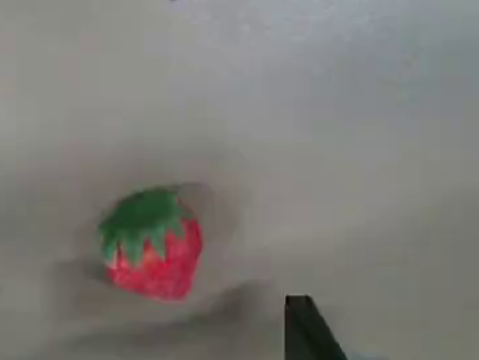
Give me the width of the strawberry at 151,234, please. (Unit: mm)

Approx. 30mm

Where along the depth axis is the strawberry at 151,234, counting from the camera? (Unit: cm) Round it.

Approx. 15cm

